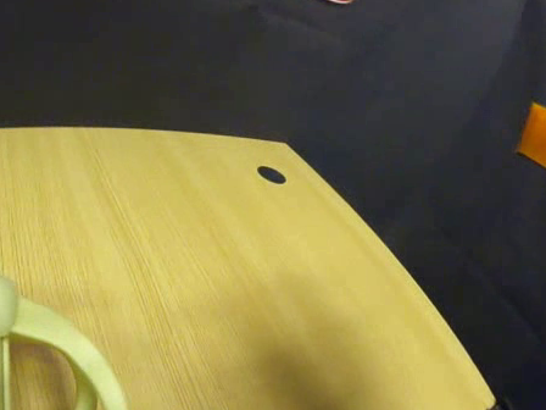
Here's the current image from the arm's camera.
farther one between the light wood-grain table at (224, 276) and pixel (422, 170)	Pixel (422, 170)
pixel (285, 342) vs pixel (346, 11) farther	Pixel (346, 11)
pixel (106, 259) z distance from camera	0.396 m
deeper object, pixel (226, 256) vs pixel (467, 234)	Pixel (467, 234)
range to pixel (160, 304)	0.374 m
